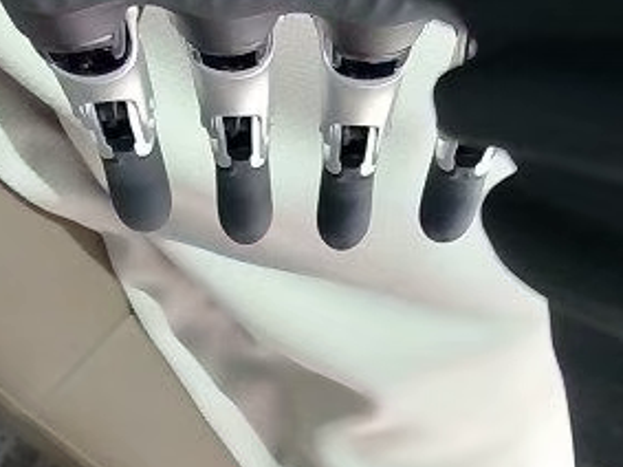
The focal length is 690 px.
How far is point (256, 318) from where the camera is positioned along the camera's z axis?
0.339 m

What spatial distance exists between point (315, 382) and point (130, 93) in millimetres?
264

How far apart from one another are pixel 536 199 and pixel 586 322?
1.3 centimetres

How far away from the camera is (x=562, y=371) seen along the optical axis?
0.256 feet

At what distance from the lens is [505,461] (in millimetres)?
414

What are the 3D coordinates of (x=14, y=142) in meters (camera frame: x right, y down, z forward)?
(-0.132, -0.039, 0.317)

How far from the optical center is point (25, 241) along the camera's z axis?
0.330 m

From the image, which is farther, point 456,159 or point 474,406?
point 474,406

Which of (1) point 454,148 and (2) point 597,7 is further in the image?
(1) point 454,148

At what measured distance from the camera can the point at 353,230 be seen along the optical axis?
185mm

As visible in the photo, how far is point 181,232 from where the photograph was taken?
32.5 cm

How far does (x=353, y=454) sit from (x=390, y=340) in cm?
8.6

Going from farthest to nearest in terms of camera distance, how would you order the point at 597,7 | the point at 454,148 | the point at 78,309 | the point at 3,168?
the point at 78,309, the point at 3,168, the point at 454,148, the point at 597,7

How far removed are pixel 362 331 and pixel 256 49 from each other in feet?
0.719

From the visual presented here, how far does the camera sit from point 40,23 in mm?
110

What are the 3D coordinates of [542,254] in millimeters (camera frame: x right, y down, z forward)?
(23, 2, 71)

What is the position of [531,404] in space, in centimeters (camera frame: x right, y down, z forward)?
(12.9, 10.0, 39.8)

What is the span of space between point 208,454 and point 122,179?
0.944 feet

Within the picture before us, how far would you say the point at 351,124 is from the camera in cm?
16.2

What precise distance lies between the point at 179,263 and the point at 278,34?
0.114 m

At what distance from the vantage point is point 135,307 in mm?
362

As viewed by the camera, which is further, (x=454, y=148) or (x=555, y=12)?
(x=454, y=148)

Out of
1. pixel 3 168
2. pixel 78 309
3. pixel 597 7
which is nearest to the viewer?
pixel 597 7
